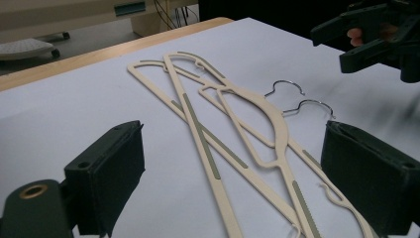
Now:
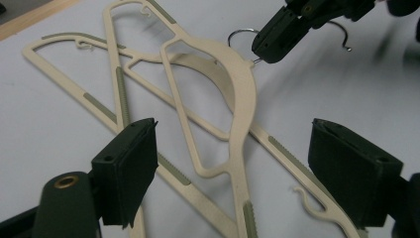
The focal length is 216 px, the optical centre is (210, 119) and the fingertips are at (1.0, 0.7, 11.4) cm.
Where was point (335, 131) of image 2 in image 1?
[352, 134]
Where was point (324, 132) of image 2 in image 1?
[339, 135]
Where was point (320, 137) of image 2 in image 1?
[335, 139]
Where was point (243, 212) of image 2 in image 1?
[293, 187]
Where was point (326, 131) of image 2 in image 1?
[342, 134]
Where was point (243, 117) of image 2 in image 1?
[282, 135]
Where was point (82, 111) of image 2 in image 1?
[170, 111]
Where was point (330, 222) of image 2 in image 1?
[345, 208]
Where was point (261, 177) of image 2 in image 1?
[297, 173]
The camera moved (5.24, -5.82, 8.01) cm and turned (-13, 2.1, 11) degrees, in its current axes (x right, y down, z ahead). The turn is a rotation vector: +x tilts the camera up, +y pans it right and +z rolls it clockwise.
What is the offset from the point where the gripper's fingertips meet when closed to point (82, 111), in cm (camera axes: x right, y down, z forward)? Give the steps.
In image 1: (170, 111)
Lens distortion: small
Corrected for the turn = (170, 111) rotated by (13, -2.1, -11) degrees = (155, 70)
Parallax in x = 155 - 82 = 73 px
Pixels from centre = 155 - 210 = -55 px
Depth = (focal length * move right - pixels from centre * move ahead) / parallax = (216 * 5.24 - (-55) * 8.01) / 73 = (1131.84 - (-440.55)) / 73 = 1572.39 / 73 = 21.5 cm
Right of the camera = (x - centre x) * depth / focal length = (82 - 210) * 21.5 / 216 = -12.7 cm
Down from the camera = (y - centre y) * depth / focal length = (111 - 119) * 21.5 / 216 = -0.8 cm
From the fingertips = (right, down, depth) - fingertips = (-12.7, -0.8, 21.5) - (1.0, 0.7, 11.4) = (-13.7, -1.5, 10.1) cm
Between the fingers? no
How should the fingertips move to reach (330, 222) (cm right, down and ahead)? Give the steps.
In image 1: (345, 208)
Lens distortion: small
Corrected for the turn = (345, 208) rotated by (13, -2.1, -11) degrees = (337, 130)
Parallax in y = 130 - 222 = -92 px
Pixels from centre = 130 - 119 = 11 px
Depth = (focal length * move down - pixels from centre * move ahead) / parallax = (216 * (-5.82) - 11 * 8.01) / (-92) = (-1257.12 - 88.11) / (-92) = -1345.23 / (-92) = 14.6 cm
Right of the camera ~ 8.2 cm
Down from the camera ~ 7.1 cm
From the fingertips = (right, down, depth) - fingertips = (8.2, 7.1, 14.6) - (1.0, 0.7, 11.4) = (7.2, 6.4, 3.2) cm
Between the fingers? no
